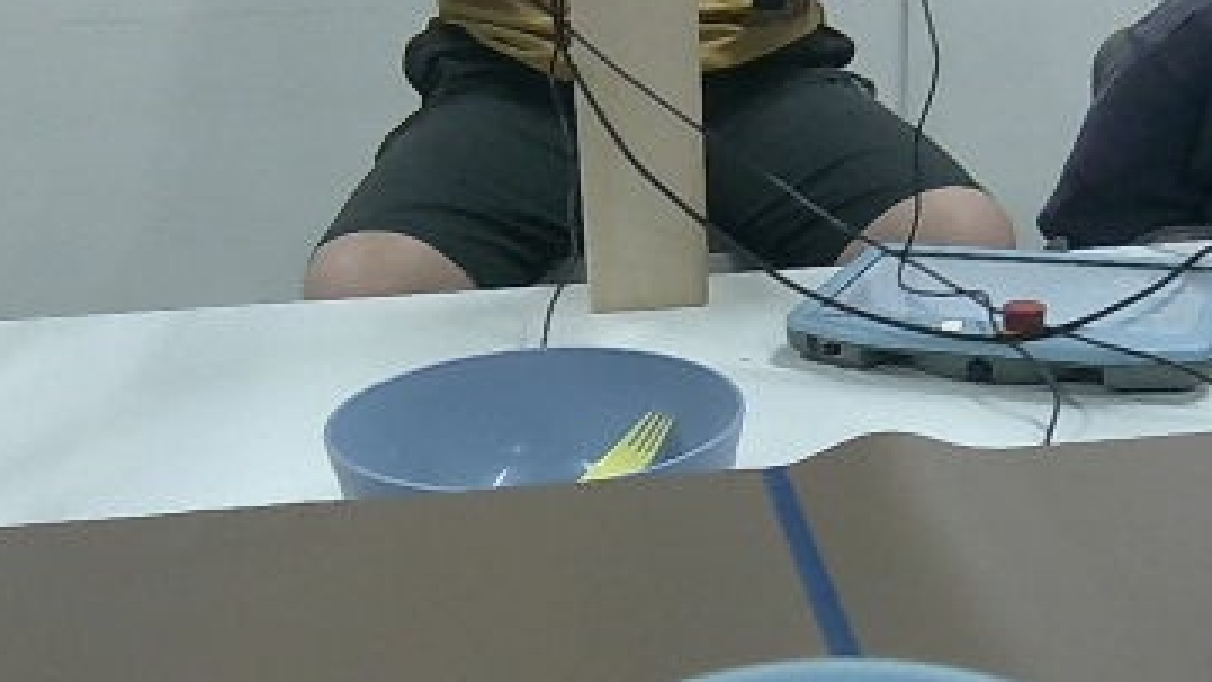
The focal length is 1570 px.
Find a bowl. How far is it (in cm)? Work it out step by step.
Position in the image: (514, 416)
Opposite edges: (324, 433), (741, 399)
Size in pixels = √((741 − 324)² + (433 − 399)²) = 418 px
Physical size ≈ 19.8 cm
Depth = focal length × physical size ÷ size in pixels = 1570 × 19.8 ÷ 418 = 74.4 cm
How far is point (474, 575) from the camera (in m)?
0.568
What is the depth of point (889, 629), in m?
0.520
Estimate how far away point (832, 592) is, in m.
0.544
